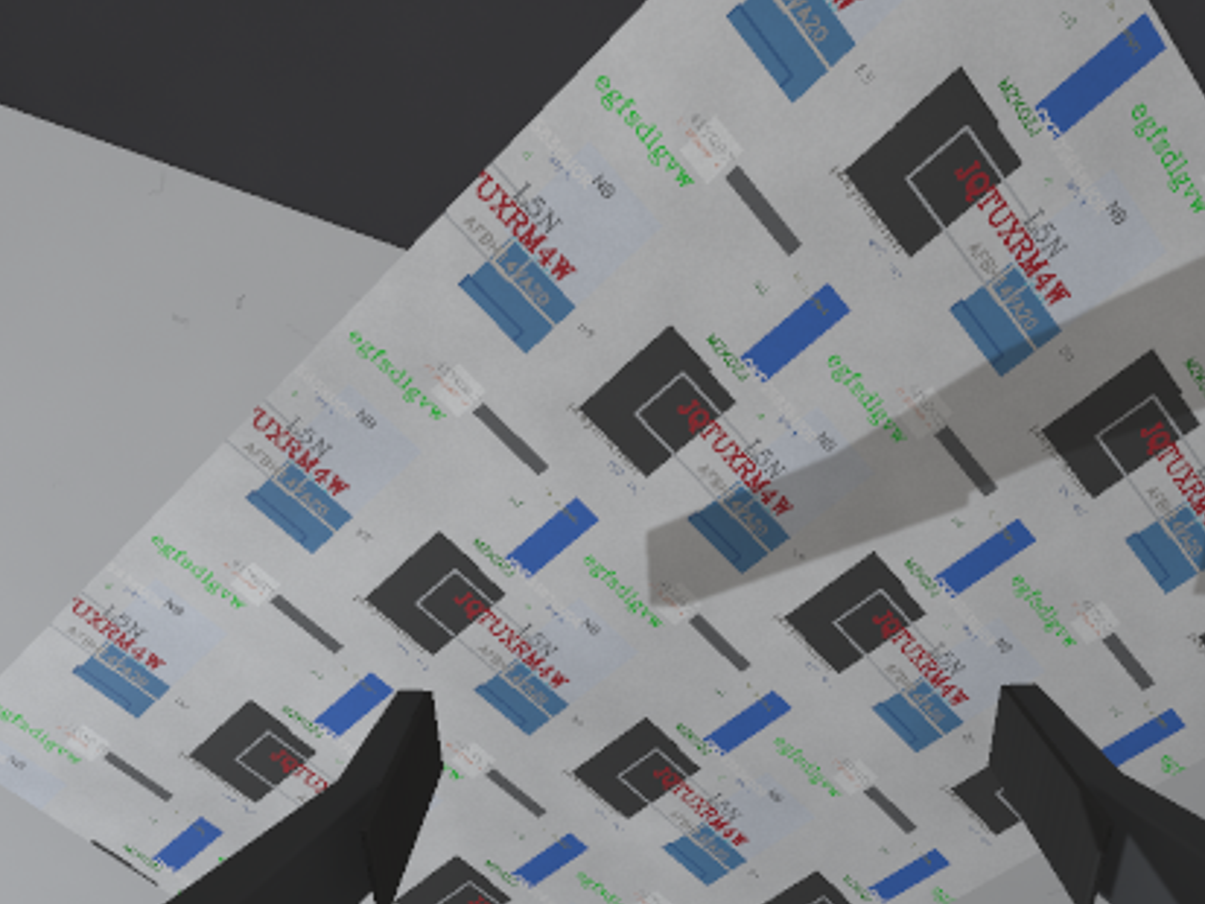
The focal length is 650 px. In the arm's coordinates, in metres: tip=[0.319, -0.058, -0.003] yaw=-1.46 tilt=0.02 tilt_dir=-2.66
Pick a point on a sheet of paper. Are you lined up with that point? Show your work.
Sheet of paper: pixel (757, 473)
Going straight down, the gripper lands at: (702, 639)
Error right in the image ≈ 0.011 m
Error up in the image ≈ 0.041 m
Image right, in the arm's axes = (cos(yaw), sin(yaw)) = (cos(-1.46), sin(-1.46)) = (0.111, -0.994)
Image up, in the arm's axes = (-sin(yaw), cos(yaw)) = (0.994, 0.111)
Move = error right · image right + error up · image up = 0.011 · (0.111, -0.994) + 0.041 · (0.994, 0.111) = (0.042, -0.006) m
New position = tip + move = (0.319, -0.058) + (0.042, -0.006) = (0.361, -0.064) m
Distance to move = √(0.042² + (-0.006)²) = 0.042 m
Lined up (within 0.02 m)? 0.042 ≥ 0.02, so no
